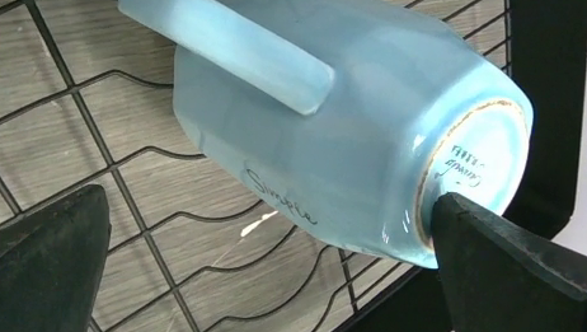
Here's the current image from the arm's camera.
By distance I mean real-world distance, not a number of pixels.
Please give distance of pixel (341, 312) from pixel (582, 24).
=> 0.231 metres
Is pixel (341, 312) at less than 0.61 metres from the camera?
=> yes
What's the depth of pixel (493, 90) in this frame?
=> 0.143 metres
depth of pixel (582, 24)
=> 0.315 metres
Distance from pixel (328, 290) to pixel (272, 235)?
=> 0.070 metres
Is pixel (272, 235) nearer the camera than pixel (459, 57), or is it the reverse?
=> pixel (459, 57)
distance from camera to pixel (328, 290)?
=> 0.357 metres
